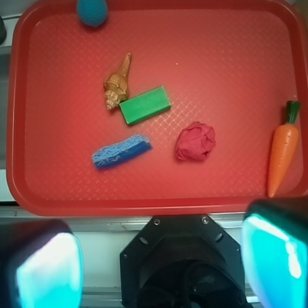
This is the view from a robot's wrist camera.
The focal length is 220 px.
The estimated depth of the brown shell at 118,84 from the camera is 27.6 centimetres.
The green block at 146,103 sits 28.6 centimetres from the camera.
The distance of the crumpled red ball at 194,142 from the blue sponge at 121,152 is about 8.7 centimetres.
